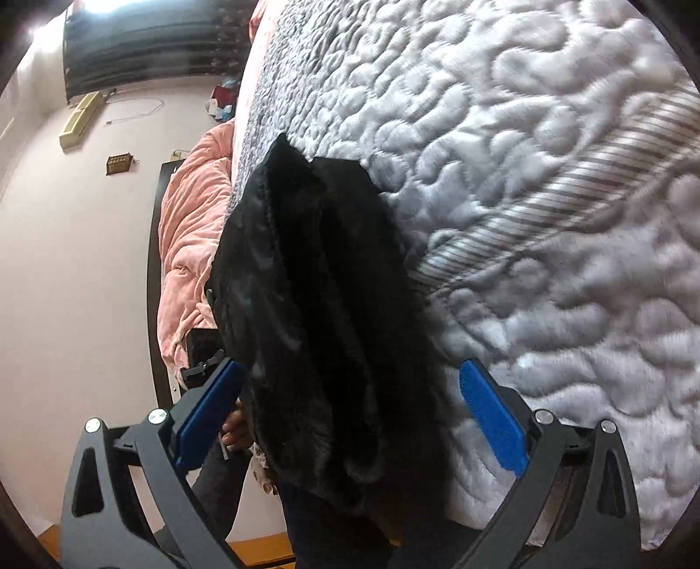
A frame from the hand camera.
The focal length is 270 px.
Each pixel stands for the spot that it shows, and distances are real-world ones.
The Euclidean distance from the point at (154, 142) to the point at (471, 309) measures 2.8 metres.
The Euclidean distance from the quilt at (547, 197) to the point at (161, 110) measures 3.2 metres.
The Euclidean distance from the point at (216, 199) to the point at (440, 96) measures 1.3 metres.
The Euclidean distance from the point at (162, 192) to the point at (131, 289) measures 0.8 metres.
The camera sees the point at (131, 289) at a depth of 1.3 metres.
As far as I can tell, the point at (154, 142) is 1.7 metres from the camera.
